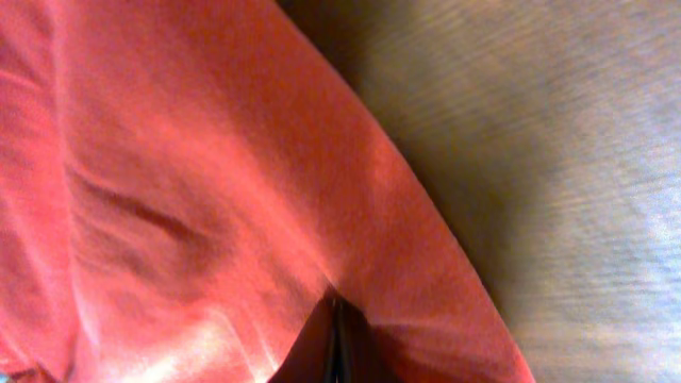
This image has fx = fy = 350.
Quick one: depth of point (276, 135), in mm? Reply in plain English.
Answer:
I'd estimate 86 millimeters.
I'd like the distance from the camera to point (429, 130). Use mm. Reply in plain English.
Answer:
73 millimeters or so.
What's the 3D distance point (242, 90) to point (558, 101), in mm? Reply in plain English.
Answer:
Around 70 millimeters.
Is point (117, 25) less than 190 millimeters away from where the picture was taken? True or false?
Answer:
True
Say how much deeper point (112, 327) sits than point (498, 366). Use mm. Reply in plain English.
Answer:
Around 67 millimeters deeper.
